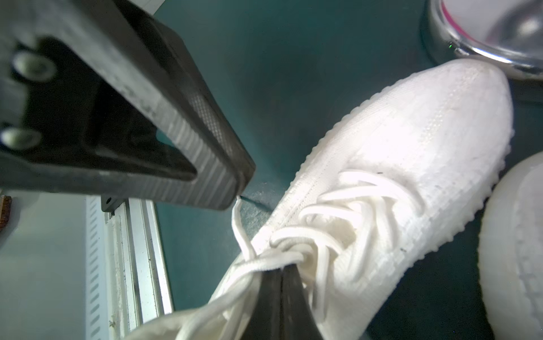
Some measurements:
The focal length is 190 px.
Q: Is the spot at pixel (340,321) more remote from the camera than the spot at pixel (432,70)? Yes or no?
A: no
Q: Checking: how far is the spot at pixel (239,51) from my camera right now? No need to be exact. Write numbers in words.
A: twenty-six centimetres
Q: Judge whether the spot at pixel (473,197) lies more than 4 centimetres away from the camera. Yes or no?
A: yes
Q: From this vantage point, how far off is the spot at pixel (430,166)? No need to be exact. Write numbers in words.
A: nine centimetres
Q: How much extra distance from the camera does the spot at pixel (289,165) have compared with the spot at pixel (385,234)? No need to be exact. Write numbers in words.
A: ten centimetres
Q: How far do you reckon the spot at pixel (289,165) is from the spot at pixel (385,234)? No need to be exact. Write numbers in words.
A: eleven centimetres
